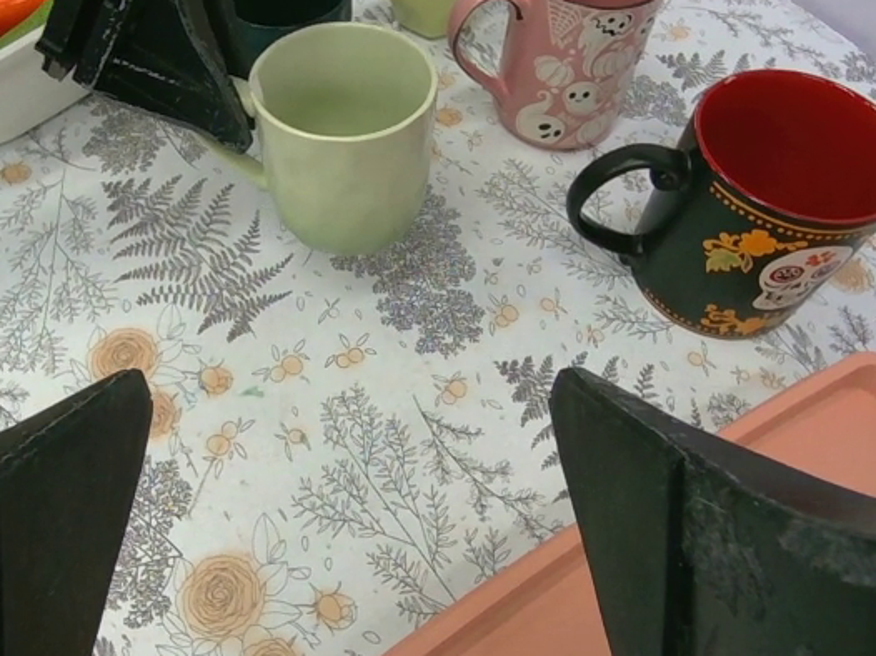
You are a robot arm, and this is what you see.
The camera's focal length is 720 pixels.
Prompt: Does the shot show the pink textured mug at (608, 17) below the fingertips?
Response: No.

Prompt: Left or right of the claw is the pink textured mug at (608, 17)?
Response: right

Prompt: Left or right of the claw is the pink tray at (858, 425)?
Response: right

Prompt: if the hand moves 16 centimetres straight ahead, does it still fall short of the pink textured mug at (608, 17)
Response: Yes.

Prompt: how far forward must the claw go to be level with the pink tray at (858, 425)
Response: About 105 millimetres.

